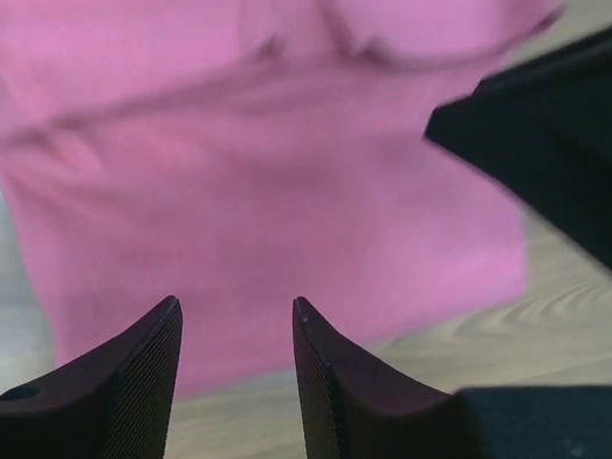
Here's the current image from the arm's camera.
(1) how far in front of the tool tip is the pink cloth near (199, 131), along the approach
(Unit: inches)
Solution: Looking down the gripper's axis, the fingertips are behind the pink cloth near (199, 131) by 3.8 in.
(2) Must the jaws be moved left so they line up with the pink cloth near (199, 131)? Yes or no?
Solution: Yes
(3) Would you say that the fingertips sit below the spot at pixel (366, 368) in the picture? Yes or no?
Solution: No.
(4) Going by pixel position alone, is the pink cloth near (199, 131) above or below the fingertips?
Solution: In the picture, the pink cloth near (199, 131) is above the fingertips.
